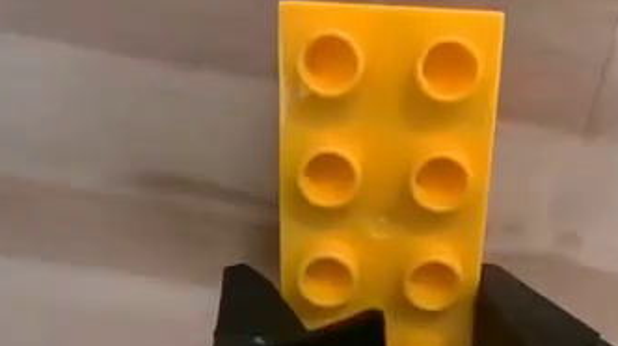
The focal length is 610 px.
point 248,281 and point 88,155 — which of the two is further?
point 88,155

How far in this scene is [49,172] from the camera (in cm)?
12.3

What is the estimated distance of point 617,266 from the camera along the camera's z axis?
11.8 centimetres

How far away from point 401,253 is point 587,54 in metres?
0.053

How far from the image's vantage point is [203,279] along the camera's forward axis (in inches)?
4.99

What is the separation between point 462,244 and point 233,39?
5.5 cm

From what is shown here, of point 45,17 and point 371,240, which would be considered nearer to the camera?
point 371,240

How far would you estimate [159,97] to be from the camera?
11.7 cm

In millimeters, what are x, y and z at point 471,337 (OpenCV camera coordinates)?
(26, 27, 95)

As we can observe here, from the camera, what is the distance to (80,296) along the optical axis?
0.130 meters

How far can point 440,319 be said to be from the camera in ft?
0.310

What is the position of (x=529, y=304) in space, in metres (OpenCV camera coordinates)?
(0.031, 0.019, 0.082)

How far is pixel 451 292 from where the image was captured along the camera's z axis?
9.2 centimetres

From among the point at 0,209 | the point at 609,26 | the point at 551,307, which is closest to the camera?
the point at 551,307

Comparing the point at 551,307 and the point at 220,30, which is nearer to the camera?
the point at 551,307

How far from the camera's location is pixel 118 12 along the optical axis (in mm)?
113

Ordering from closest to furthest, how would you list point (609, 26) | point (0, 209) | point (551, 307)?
point (551, 307)
point (609, 26)
point (0, 209)

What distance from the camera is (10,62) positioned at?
11.7 cm

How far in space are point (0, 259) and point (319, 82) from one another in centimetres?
8.0

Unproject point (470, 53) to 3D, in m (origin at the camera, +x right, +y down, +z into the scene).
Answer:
(0.023, -0.017, 0.083)

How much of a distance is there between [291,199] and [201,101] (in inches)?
1.27
